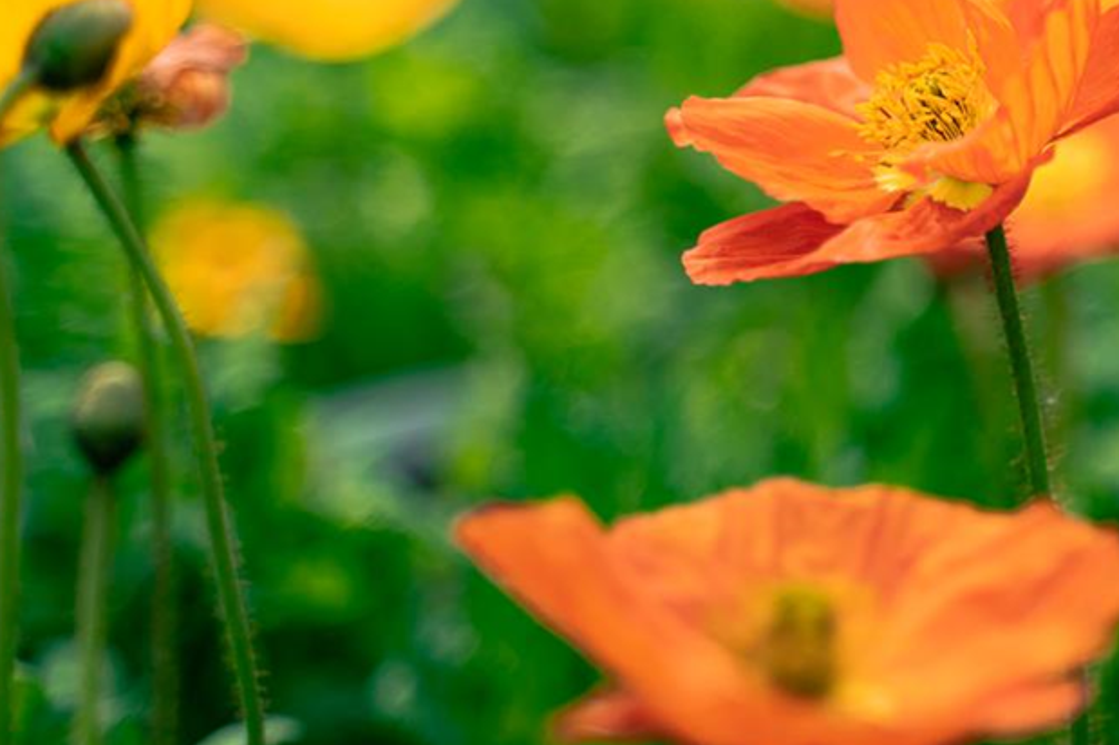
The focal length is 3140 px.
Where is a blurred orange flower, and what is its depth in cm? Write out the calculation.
Position in the image: (819, 621)
Opposite edges: (461, 545), (1118, 626)
Apparent size = √((1118 − 461)² + (626 − 545)²) = 662 px
Physical size ≈ 7.0 cm
Depth = focal length × physical size ÷ apparent size = 3140 × 7.0 ÷ 662 = 33.2 cm
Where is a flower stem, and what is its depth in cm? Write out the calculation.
Position in the image: (1020, 367)
Opposite edges: (995, 228), (1043, 496)
Apparent size = √((1043 − 995)² + (496 − 228)²) = 272 px
Physical size ≈ 3.1 cm
Depth = focal length × physical size ÷ apparent size = 3140 × 3.1 ÷ 272 = 35.8 cm
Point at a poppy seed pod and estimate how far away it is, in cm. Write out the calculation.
Position in the image: (109, 414)
Opposite edges: (103, 472), (114, 360)
Apparent size = √((114 − 103)² + (472 − 360)²) = 113 px
Physical size ≈ 1.4 cm
Depth = focal length × physical size ÷ apparent size = 3140 × 1.4 ÷ 113 = 38.9 cm
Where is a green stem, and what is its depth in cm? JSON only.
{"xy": [208, 476], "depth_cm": 37.0}
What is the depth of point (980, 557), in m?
0.34
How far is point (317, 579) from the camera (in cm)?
53.2
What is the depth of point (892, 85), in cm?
39.0
